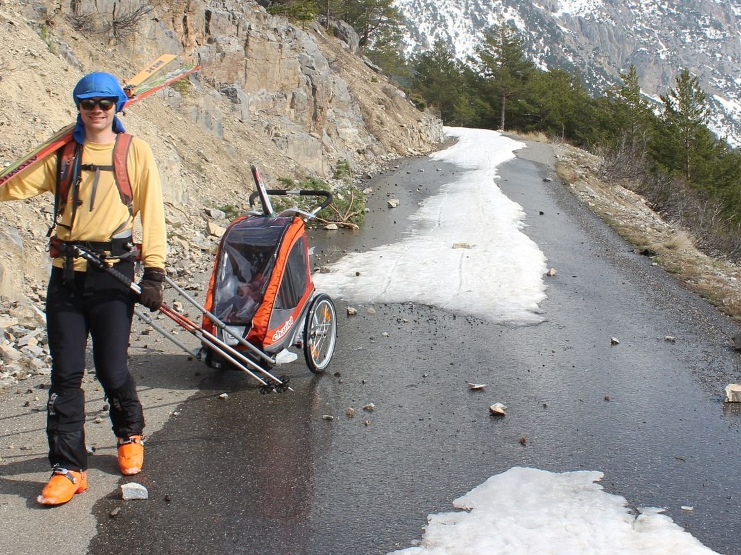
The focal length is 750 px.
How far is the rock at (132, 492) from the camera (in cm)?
439.1
